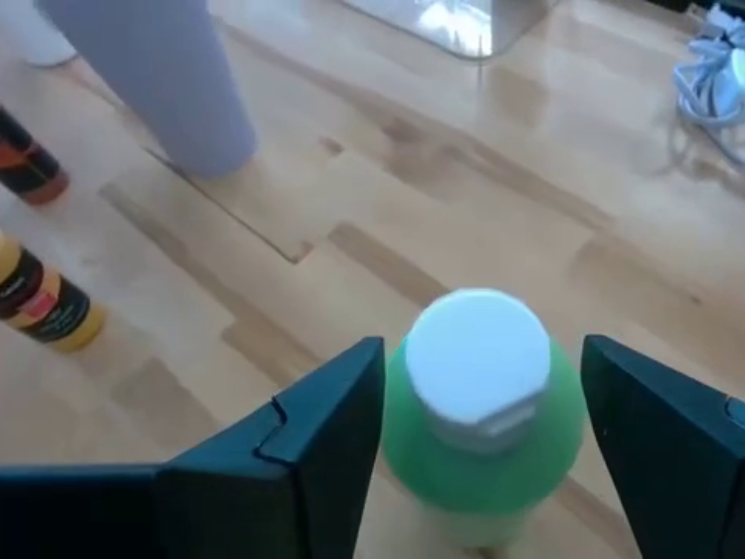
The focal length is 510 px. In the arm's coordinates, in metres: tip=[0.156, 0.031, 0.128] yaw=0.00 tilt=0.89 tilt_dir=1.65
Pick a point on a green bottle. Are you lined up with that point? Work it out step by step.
Green bottle: at (481, 395)
Where the gripper would land if it went straight down: (494, 360)
Gap right in the picture ~ -0.003 m
Gap up in the picture ~ -0.012 m
Picture right, in the arm's axes = (cos(yaw), sin(yaw)) = (cos(0.00), sin(0.00)) = (1.000, 0.000)
Picture up, in the arm's axes = (-sin(yaw), cos(yaw)) = (0.000, 1.000)
Move = gap right * picture right + gap up * picture up = -0.003 * (1.000, 0.000) + (-0.012) * (0.000, 1.000) = (-0.003, -0.012) m
Target = tip + move = (0.156, 0.031) + (-0.003, -0.012) = (0.153, 0.019) m
Length of the move = sqrt((-0.003)**2 + (-0.012)**2) = 0.012 m
Lined up (within 0.02 m)? 0.012 < 0.02, so yes
